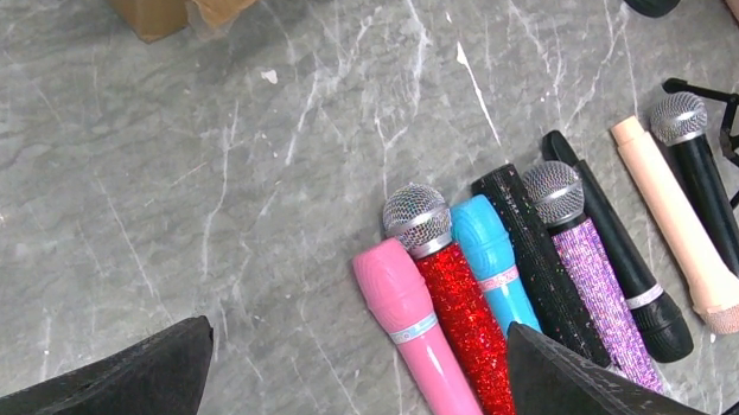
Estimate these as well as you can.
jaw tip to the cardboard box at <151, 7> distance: 11 inches
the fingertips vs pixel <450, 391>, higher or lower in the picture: higher
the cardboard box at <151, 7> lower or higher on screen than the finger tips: higher
